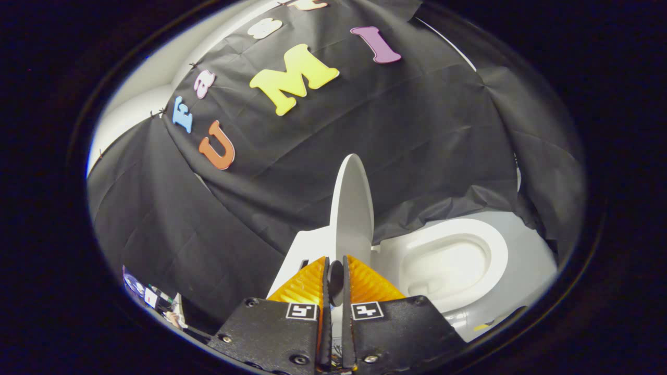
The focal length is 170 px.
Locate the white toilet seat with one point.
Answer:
(497, 245)

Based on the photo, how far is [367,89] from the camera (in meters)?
0.691

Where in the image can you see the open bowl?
[448,265]

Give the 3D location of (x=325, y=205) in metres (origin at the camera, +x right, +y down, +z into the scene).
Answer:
(-0.089, 0.118, 1.158)

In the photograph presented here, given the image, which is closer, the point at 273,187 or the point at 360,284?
the point at 360,284

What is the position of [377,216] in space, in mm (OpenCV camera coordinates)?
(288, 222, 1198)

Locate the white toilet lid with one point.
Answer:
(353, 208)

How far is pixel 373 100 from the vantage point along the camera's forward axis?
72.9 cm

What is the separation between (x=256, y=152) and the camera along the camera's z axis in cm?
95.8

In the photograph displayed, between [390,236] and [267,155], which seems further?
[390,236]

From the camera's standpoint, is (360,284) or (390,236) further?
(390,236)

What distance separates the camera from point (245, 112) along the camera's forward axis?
0.814 metres

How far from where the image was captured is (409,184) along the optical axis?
100.7 centimetres

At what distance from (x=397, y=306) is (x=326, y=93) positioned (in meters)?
0.921

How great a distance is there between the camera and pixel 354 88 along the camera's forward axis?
0.695m

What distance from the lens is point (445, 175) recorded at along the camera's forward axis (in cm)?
92.4

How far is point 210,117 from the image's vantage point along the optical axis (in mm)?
845

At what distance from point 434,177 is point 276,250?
1.346m

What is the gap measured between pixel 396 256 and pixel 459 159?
2.539ft

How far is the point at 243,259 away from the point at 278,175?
81.1cm
